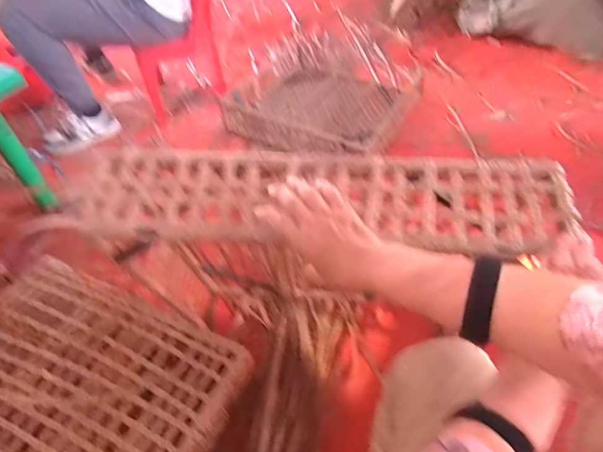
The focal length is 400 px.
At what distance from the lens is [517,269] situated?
1.065ft

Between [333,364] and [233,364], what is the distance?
27.6 centimetres

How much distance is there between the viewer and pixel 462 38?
222.5 cm

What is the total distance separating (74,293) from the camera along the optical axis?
36.13 inches

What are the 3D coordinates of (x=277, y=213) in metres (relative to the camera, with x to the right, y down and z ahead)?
(-0.027, -0.014, 0.450)

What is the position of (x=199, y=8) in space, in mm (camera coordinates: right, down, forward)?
(-373, -797, 1451)

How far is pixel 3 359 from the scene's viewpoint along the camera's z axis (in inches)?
32.00

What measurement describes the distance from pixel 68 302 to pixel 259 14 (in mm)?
1968

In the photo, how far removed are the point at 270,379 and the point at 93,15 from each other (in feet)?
4.08

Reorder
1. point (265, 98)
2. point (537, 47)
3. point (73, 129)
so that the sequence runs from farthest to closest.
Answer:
1. point (537, 47)
2. point (265, 98)
3. point (73, 129)

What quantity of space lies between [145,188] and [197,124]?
1185 millimetres

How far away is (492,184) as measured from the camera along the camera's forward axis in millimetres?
500

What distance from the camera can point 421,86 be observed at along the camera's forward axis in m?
1.77

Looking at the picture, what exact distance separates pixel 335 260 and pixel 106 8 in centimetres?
131.2

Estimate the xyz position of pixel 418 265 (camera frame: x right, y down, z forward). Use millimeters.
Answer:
(110, 37, 371)

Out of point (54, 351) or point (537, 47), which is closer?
point (54, 351)

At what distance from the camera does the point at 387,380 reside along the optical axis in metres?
0.58

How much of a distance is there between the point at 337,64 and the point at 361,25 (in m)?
0.47

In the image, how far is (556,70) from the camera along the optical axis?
6.719ft

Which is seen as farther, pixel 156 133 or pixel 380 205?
pixel 156 133

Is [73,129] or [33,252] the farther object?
[73,129]

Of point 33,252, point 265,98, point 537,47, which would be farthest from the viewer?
point 537,47

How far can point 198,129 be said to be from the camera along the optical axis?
5.344ft
